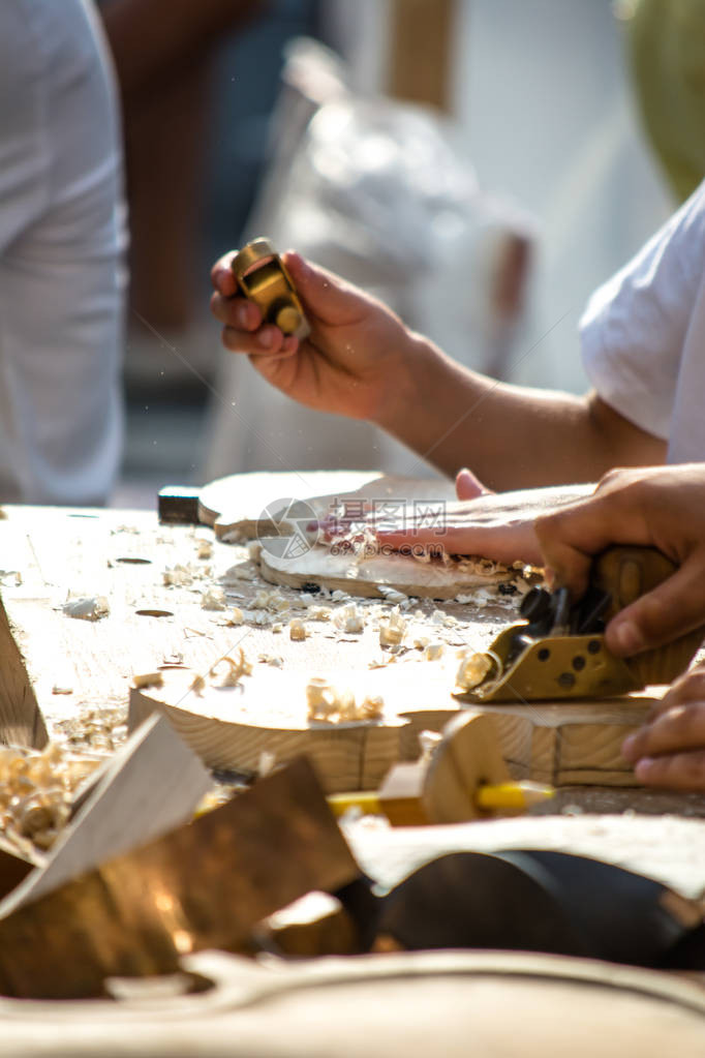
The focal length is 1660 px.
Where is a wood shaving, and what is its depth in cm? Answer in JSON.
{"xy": [339, 703], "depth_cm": 99.3}
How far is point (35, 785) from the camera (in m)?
0.91
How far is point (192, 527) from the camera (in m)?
1.46
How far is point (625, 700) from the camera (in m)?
1.03
